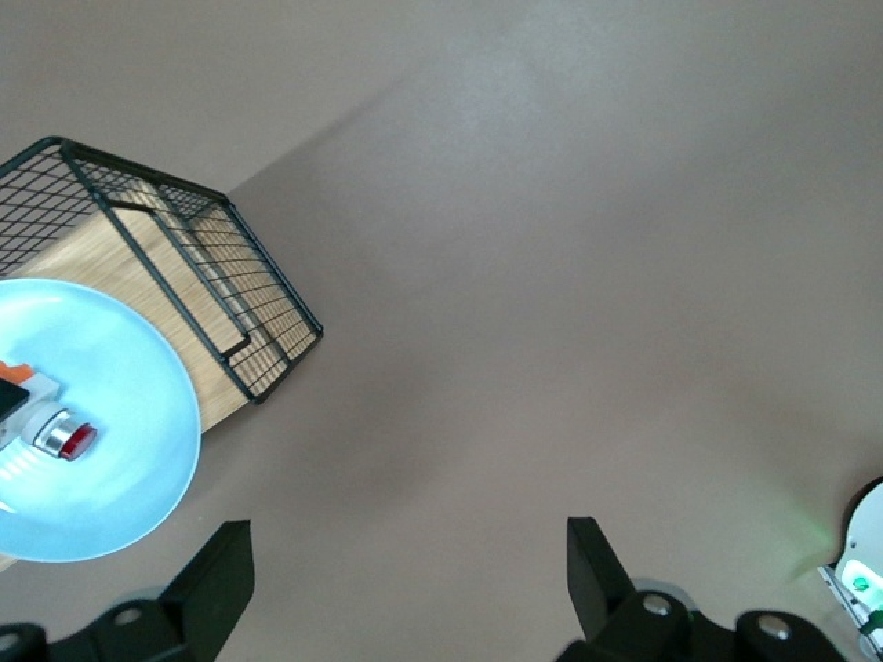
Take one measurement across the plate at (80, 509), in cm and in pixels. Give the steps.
Actual size ≈ 16.7 cm
Edge pixels: (100, 293), (100, 555)
Apparent size = 555 − 293 = 262 px
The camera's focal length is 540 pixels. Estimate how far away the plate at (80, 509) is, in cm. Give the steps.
Depth = focal length × actual size ÷ apparent size = 540 × 16.7 ÷ 262 = 34.4 cm
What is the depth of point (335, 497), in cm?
54.5
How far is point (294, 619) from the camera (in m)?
0.565
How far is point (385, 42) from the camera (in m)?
0.477
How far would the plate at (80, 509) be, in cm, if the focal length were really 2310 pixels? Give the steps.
Depth = focal length × actual size ÷ apparent size = 2310 × 16.7 ÷ 262 = 147.2 cm
